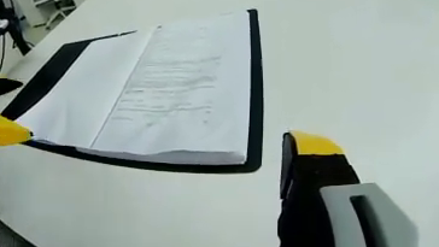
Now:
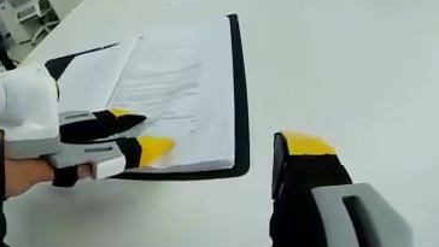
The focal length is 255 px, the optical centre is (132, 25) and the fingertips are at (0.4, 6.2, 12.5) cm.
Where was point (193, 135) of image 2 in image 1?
[207, 126]
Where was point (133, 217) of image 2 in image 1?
[142, 208]
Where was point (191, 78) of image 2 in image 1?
[208, 71]
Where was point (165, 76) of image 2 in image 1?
[183, 65]
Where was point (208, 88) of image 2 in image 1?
[224, 81]
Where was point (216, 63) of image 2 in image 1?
[234, 57]
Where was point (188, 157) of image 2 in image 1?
[201, 148]
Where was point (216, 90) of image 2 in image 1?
[233, 84]
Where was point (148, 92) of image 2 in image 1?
[165, 79]
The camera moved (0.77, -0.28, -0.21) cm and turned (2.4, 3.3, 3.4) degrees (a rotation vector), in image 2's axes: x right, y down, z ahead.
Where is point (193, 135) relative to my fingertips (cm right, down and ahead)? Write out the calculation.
In image 1: (207, 126)
Lens distortion: too large to triangulate
Depth by eye ≈ 25.3 cm
Right of the camera ≈ 6.6 cm
Down from the camera ≈ 11.9 cm
From the fingertips = (right, down, depth) − fingertips = (6.6, 11.9, 25.3) − (0.4, 6.2, 12.5) = (6.2, 5.7, 12.8) cm
Would the fingertips close on that exact spot? no
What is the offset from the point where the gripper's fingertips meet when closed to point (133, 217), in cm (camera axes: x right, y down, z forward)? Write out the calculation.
In image 1: (142, 208)
Lens distortion: too large to triangulate
Depth by eye ≈ 20.0 cm
Right of the camera ≈ 0.0 cm
Down from the camera ≈ 19.0 cm
From the fingertips = (right, down, depth) − fingertips = (0.0, 19.0, 20.0) − (0.4, 6.2, 12.5) = (-0.4, 12.8, 7.5) cm
Would the fingertips close on that exact spot? no
